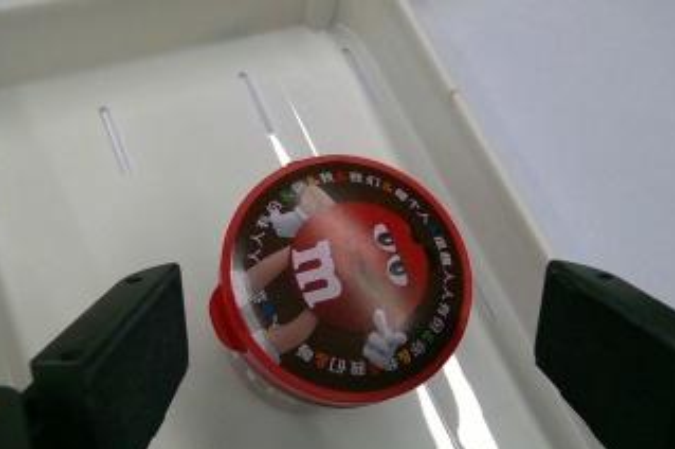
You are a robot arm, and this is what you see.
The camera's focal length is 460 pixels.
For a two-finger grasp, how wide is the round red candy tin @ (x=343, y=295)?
Around 2.5 inches.
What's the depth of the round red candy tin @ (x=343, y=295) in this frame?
Around 4.3 inches.
